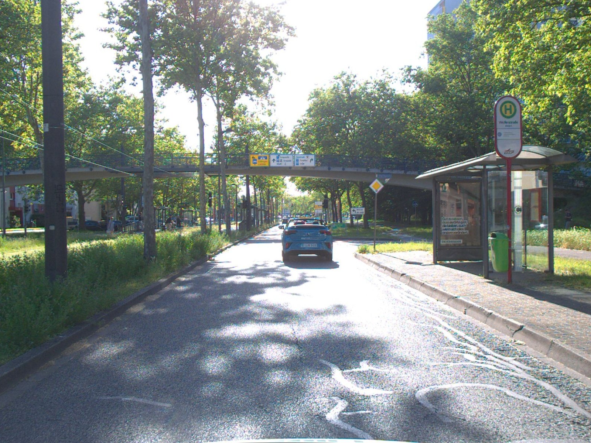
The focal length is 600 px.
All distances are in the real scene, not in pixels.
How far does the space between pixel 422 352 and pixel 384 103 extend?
185ft

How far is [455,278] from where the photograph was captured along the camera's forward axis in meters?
12.9

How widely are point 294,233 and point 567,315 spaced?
12428 millimetres

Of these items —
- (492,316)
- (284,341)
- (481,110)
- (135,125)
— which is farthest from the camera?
(135,125)

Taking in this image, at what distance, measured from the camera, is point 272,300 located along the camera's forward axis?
10.9 meters

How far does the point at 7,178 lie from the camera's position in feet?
164

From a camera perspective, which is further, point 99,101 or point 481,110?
point 99,101

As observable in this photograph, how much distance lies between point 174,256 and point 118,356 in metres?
9.08

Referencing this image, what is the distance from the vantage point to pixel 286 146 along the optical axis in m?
61.4

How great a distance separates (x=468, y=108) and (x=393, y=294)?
1840 inches

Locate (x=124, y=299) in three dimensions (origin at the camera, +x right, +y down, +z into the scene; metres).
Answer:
(-2.84, 1.24, 9.84)

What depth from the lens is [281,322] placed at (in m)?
8.78

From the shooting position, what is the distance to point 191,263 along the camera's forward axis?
1743 centimetres

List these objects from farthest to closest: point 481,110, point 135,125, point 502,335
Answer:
point 135,125, point 481,110, point 502,335

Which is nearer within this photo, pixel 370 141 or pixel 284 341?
pixel 284 341

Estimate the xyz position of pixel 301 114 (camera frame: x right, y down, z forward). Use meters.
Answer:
(0.72, -11.56, 67.72)

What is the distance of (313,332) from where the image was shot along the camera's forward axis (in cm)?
795

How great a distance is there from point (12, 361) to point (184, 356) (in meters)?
1.71

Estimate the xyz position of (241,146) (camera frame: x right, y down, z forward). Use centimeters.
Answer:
(-544, -718, 5985)

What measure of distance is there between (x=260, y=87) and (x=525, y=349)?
26390 millimetres

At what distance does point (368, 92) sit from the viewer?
64631mm

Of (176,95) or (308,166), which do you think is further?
(308,166)

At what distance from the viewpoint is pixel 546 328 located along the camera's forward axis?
7.43 meters
